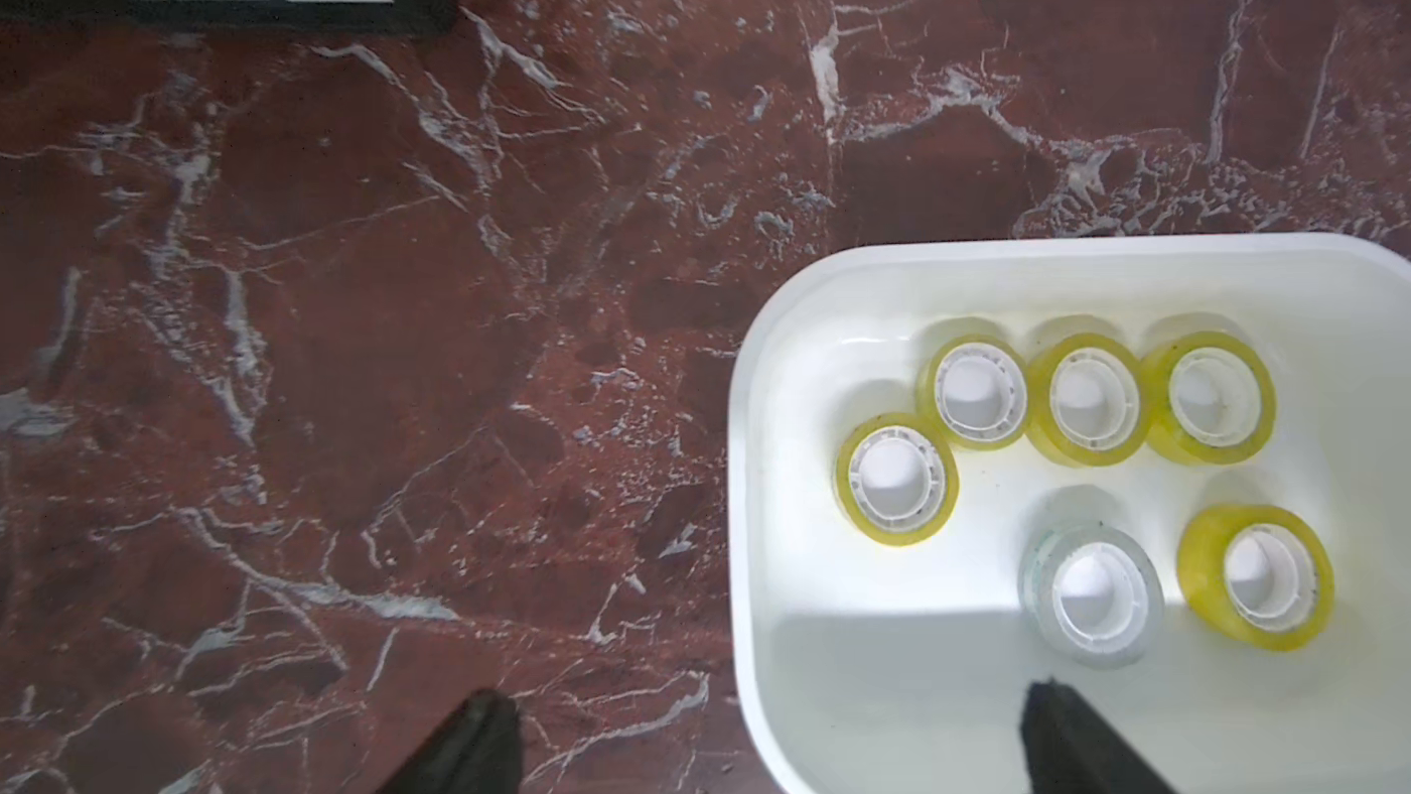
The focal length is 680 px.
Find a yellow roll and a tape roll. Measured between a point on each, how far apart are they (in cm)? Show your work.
Yellow roll: at (1230, 370), depth ≈ 26.6 cm
Tape roll: at (1257, 575), depth ≈ 26.8 cm
Gap in the image plane ≈ 7.7 cm
Depth gap = 26.8 - 26.6 = 0.2 cm
Straight-line distance = √(gap in the image plane² + depth gap²) = √(7.7² + 0.2²) = 7.7 cm
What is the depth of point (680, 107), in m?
0.30
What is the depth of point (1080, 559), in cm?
26.3
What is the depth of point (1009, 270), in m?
0.23
